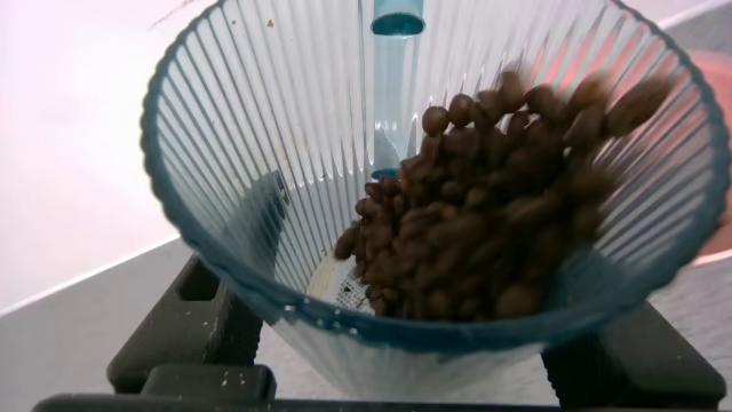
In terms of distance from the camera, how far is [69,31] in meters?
0.272

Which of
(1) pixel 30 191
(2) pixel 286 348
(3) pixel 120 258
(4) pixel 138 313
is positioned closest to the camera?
(2) pixel 286 348

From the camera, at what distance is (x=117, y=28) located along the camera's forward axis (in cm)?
27.5

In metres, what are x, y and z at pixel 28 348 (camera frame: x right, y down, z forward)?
(-0.489, 0.213, 0.541)

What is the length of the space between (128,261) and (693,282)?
62.0 centimetres

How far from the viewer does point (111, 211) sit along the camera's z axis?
439 millimetres

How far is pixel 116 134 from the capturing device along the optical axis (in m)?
0.352

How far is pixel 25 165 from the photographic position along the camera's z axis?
14.45 inches

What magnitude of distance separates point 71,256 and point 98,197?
157mm

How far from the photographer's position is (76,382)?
464mm

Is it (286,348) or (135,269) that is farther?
(135,269)

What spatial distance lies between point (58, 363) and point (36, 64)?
414mm

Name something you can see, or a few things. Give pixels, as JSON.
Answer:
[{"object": "cup", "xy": [286, 172]}]

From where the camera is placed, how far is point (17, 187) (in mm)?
388

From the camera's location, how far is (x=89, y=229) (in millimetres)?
462

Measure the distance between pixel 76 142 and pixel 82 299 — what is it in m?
0.300

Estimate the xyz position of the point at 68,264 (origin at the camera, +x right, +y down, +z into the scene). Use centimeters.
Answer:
(-41.4, 8.6, 52.1)

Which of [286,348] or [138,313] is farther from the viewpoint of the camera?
[138,313]
